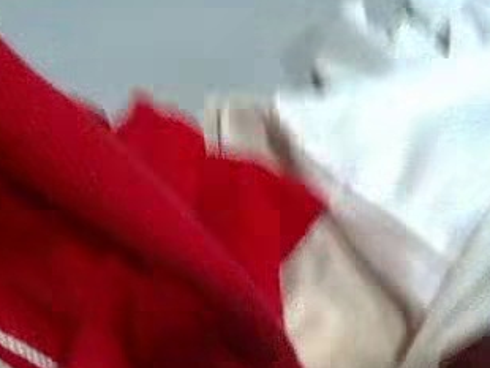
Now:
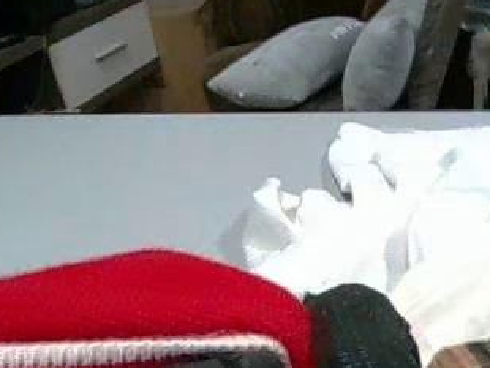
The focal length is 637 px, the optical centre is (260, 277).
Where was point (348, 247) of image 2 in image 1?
[480, 81]
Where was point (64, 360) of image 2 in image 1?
moved
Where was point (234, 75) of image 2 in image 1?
out of view
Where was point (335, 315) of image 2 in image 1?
on the gripper
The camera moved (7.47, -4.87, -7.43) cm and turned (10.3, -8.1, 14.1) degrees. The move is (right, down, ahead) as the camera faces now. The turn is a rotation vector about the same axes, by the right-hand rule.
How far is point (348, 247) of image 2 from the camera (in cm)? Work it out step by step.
In image 1: (480, 81)
Lens distortion: small
With the camera's turn undone = (480, 81) rotated by (-10.3, 8.1, -14.1) degrees = (530, 135)
Parallax in x = 530 - 348 = 182 px
Pixels from centre = 530 - 260 = 270 px
Depth = (focal length × move right - pixels from centre × move ahead) / parallax = (637 × 7.47 - 270 × (-7.43)) / 182 = (4758.39 - (-2006.1)) / 182 = 6764.49 / 182 = 37.2 cm
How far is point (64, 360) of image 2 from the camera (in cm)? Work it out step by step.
In image 1: it moved, so can't triangulate
Depth by eye ≈ 8.0 cm
